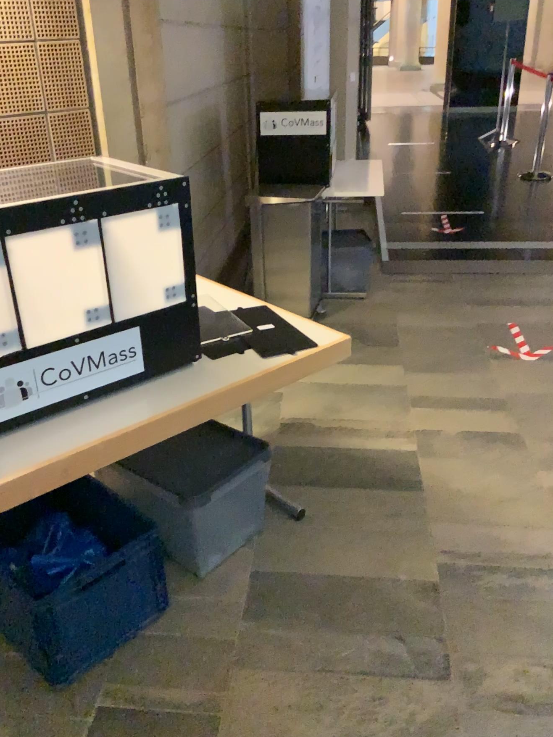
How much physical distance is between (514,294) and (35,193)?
3.59m

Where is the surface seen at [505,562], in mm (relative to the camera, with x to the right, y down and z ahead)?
(738, 626, 2184)

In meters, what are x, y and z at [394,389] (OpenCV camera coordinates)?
(0.57, 0.10, 3.26)

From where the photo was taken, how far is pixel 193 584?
2.14 meters

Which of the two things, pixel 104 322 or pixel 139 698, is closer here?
pixel 104 322

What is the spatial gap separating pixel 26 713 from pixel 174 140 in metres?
3.28

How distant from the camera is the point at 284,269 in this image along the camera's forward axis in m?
3.90

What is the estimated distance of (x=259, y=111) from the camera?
13.4 ft

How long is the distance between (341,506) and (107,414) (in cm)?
113

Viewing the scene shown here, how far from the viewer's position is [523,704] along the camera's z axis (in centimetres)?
174

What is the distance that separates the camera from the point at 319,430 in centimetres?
296

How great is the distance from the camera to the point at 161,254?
5.56ft

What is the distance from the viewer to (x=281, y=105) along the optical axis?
163 inches

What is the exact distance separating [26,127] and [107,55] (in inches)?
18.4

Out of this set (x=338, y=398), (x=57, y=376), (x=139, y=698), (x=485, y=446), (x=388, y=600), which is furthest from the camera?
(x=338, y=398)

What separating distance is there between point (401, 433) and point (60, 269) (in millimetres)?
1796

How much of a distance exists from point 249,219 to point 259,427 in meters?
1.40

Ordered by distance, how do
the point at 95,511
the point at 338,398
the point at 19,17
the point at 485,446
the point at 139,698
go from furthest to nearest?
1. the point at 338,398
2. the point at 485,446
3. the point at 19,17
4. the point at 95,511
5. the point at 139,698

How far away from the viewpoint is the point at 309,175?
4309mm

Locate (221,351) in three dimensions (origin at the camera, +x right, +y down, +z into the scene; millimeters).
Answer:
(-159, -49, 1937)

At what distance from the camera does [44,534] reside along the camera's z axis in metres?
2.11

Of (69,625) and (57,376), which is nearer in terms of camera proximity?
(57,376)

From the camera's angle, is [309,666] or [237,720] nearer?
[237,720]
